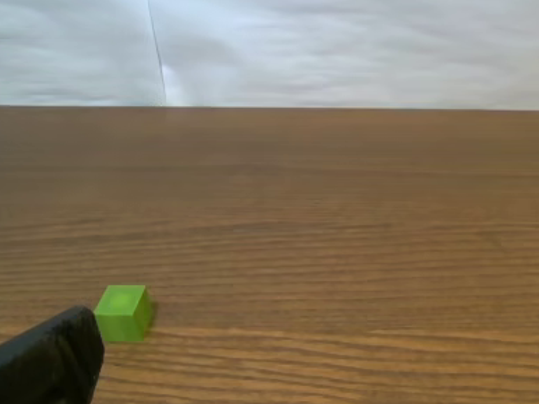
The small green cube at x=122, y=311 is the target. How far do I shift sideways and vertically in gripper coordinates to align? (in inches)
Move 5.1 inches to the left and 5.0 inches down.
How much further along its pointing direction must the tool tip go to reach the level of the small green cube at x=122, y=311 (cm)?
Still 14.4 centimetres.
